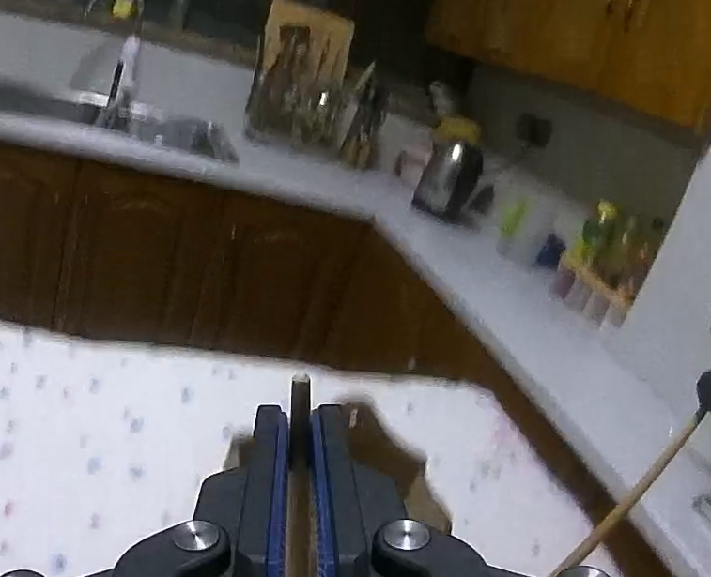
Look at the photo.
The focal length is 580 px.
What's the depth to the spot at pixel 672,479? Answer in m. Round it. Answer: 0.76 m
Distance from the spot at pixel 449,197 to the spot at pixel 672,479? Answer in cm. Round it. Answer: 113 cm
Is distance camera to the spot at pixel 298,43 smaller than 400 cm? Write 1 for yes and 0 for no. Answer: 1
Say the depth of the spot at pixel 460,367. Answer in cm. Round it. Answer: 117 cm
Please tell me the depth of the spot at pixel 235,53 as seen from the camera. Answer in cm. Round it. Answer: 172 cm
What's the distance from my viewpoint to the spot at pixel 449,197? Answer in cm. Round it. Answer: 172 cm
